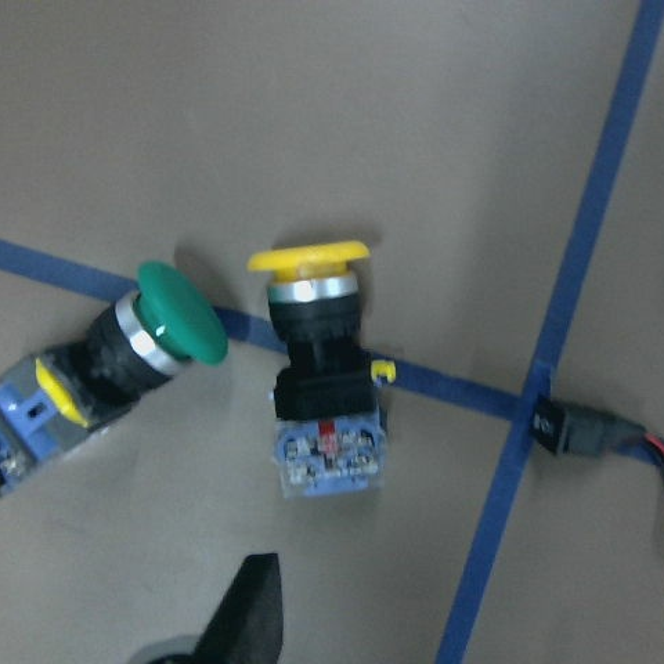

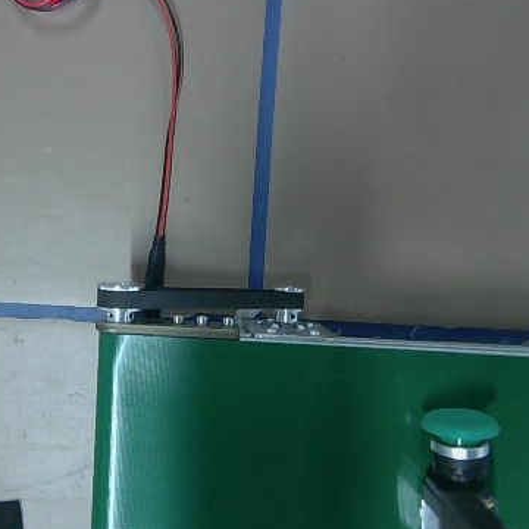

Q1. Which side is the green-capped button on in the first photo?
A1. Left

